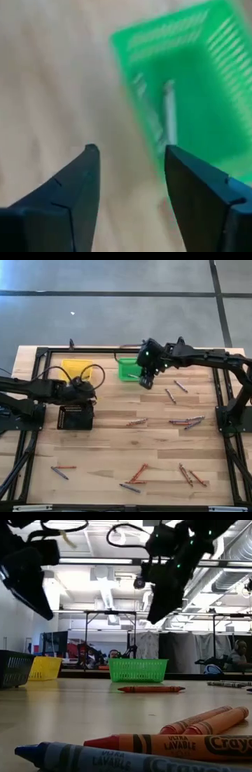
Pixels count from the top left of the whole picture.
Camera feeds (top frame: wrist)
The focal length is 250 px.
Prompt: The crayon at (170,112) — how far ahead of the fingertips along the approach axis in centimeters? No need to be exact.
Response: 14

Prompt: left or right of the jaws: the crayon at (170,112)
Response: right

